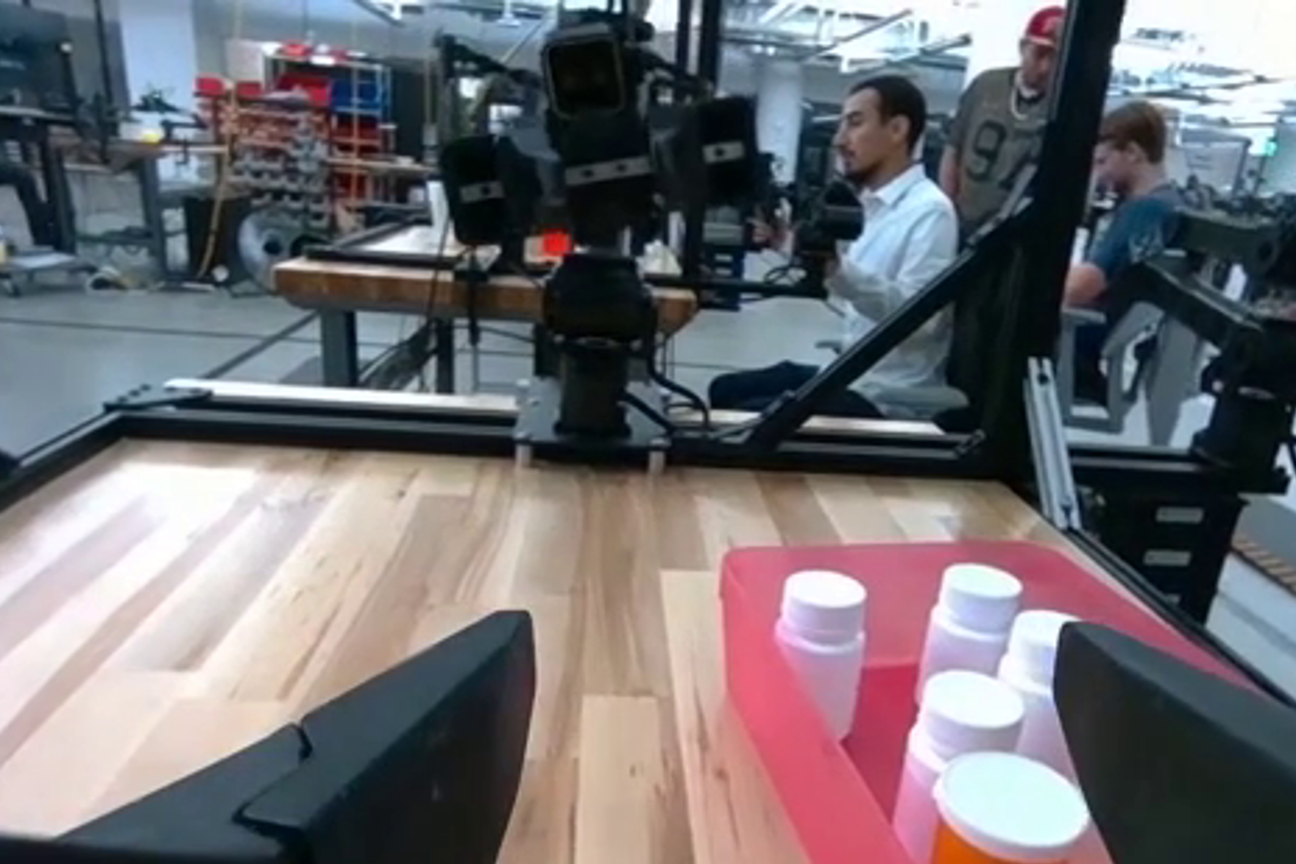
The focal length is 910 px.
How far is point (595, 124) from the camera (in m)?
0.54
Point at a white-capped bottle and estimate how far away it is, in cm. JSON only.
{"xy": [979, 589], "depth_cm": 39.9}
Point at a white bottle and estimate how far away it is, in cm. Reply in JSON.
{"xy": [974, 709], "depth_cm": 32.6}
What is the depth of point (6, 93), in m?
4.21
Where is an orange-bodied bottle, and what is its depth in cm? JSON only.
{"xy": [1010, 804], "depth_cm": 28.4}
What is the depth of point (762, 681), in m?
0.39
